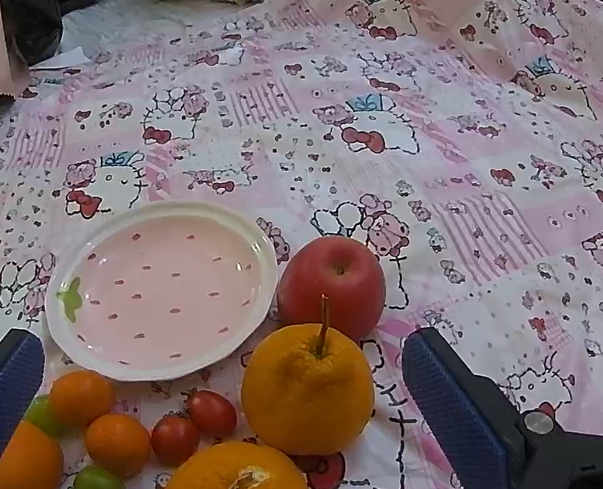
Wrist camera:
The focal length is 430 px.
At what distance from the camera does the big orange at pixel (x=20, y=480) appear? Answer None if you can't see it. Approximately 0.192 metres.
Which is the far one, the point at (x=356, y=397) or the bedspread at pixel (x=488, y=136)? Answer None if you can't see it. The more distant is the bedspread at pixel (x=488, y=136).
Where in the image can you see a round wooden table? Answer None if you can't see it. None
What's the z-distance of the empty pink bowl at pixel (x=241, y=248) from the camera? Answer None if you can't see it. The camera is 0.389 metres from the empty pink bowl at pixel (x=241, y=248).
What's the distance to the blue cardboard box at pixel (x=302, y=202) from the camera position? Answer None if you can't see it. None
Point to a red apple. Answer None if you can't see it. (x=331, y=285)
